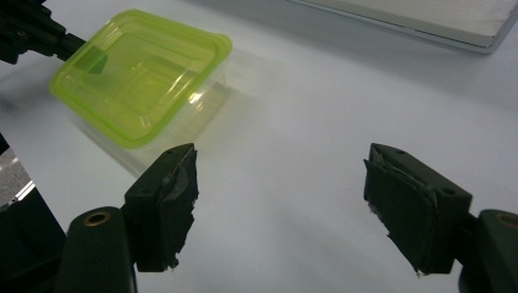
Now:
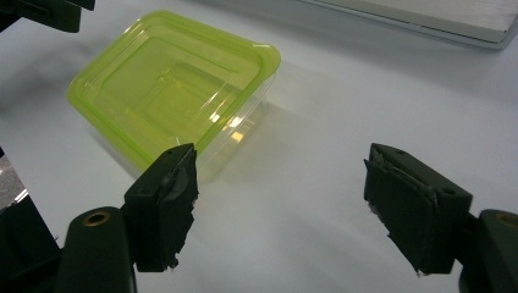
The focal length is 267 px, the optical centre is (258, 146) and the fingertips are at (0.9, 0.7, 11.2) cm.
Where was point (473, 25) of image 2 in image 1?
[463, 30]
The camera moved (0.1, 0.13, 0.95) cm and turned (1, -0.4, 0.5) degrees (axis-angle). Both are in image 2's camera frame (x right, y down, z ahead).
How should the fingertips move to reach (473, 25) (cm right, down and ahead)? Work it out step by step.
Same point in image 1: (463, 30)
Lens distortion: small, but the shift is too small to rely on once the turn is undone
Depth by eye ≈ 18.5 cm
Right of the camera ≈ 15.1 cm
Down from the camera ≈ -8.5 cm
From the fingertips = (right, down, depth) − fingertips = (15.1, -8.5, 18.5) − (0.9, 0.7, 11.2) = (14.2, -9.2, 7.3) cm
If I closed now, would that point be between the fingertips? no
